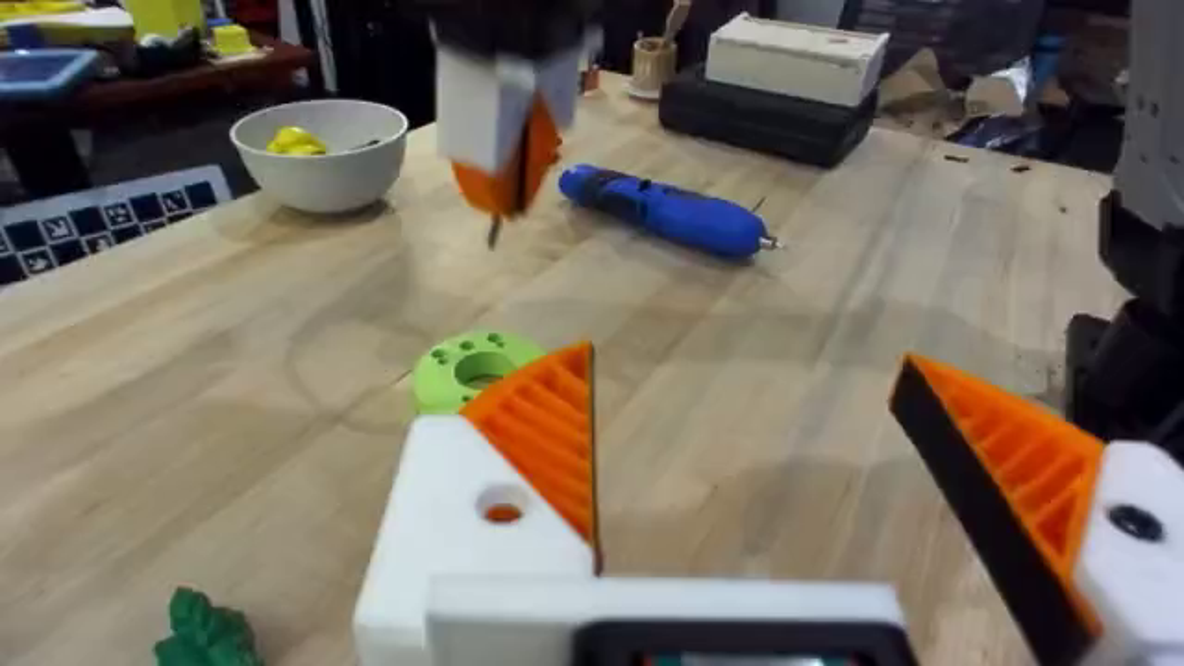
The length of the blue screwdriver is what? Round it.
=> 22 centimetres.
Would you mind estimating how wide the blue screwdriver is? Round it.
=> 4 centimetres.
which is deeper the white box seen at [803, 61] or the blue screwdriver
=> The white box.
